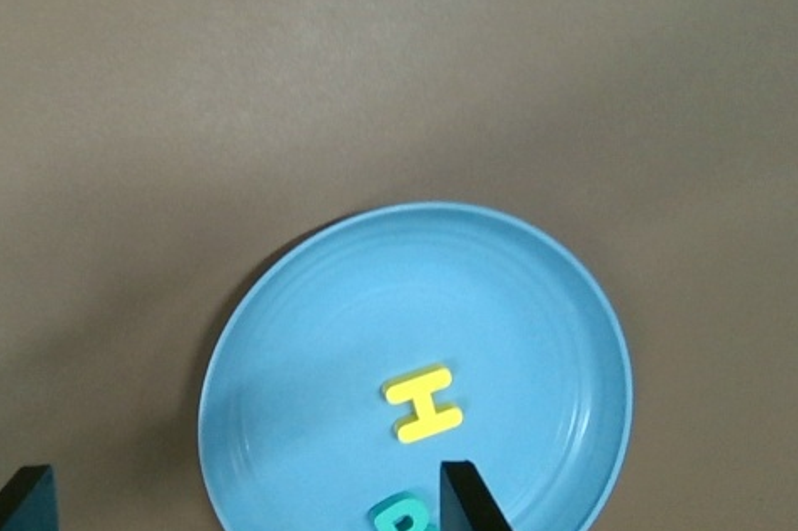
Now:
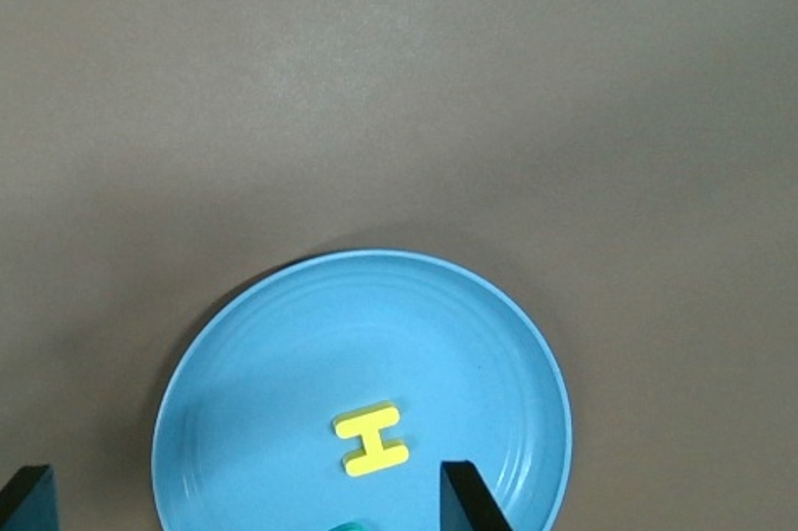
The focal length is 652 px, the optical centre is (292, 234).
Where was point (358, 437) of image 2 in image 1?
[409, 402]
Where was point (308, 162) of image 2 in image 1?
[341, 116]
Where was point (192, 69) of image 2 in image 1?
[214, 24]
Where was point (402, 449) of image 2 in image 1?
[455, 412]
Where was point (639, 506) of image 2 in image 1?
[700, 458]
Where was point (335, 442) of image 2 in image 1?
[385, 409]
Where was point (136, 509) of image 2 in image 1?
[182, 491]
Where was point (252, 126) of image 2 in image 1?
[281, 82]
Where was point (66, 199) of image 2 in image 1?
[89, 170]
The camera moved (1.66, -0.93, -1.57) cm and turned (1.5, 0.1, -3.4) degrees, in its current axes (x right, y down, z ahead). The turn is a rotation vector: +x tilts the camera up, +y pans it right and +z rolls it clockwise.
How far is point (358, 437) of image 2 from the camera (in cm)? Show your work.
Match in image 1: (409, 402)
Lens distortion: small
With the camera's turn undone = (409, 402) rotated by (-1.5, -0.1, 3.4) degrees = (398, 427)
Shift in x = 398 − 358 = 40 px
Pixels from centre = 398 − 292 = 106 px
Depth = (focal length × move right − pixels from centre × move ahead) / shift = (652 × 1.66 − 106 × (-1.57)) / 40 = (1082.32 − (-166.42)) / 40 = 1248.74 / 40 = 31.2 cm
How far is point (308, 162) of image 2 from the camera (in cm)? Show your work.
Match in image 1: (341, 116)
Lens distortion: small
With the camera's turn undone = (341, 116) rotated by (-1.5, -0.1, 3.4) degrees = (346, 137)
Shift in x = 346 − 308 = 38 px
Pixels from centre = 346 − 292 = 54 px
Depth = (focal length × move right − pixels from centre × move ahead) / shift = (652 × 1.66 − 54 × (-1.57)) / 38 = (1082.32 − (-84.78)) / 38 = 1167.1 / 38 = 30.7 cm
